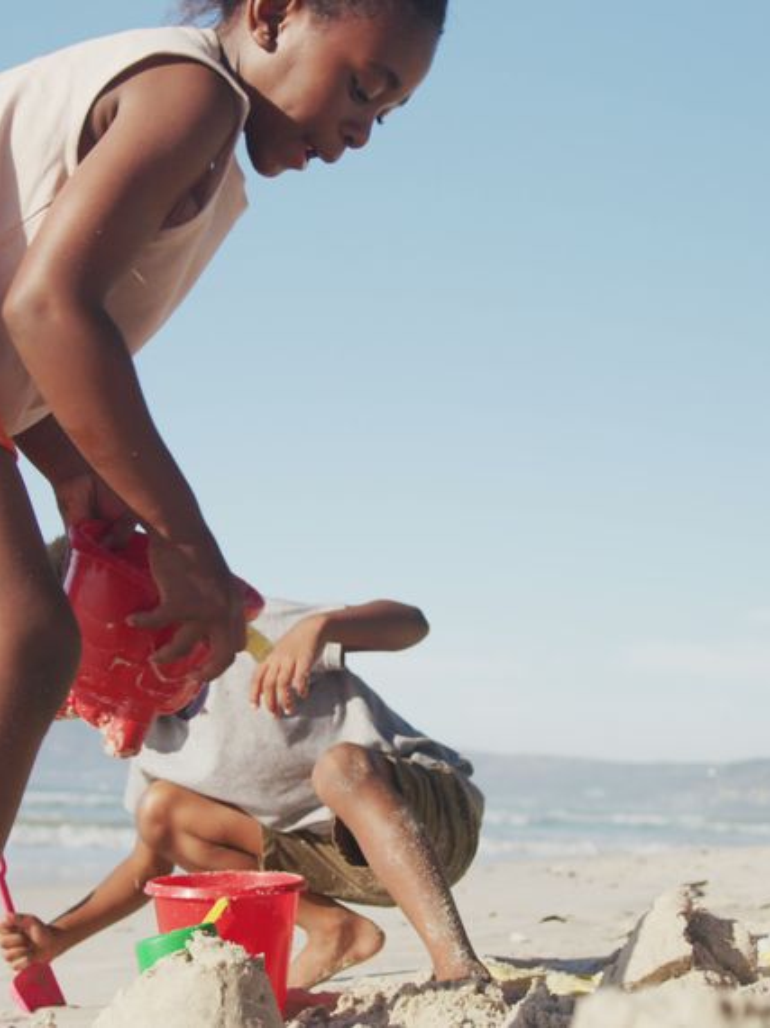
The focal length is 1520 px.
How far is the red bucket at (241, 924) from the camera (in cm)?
253.1
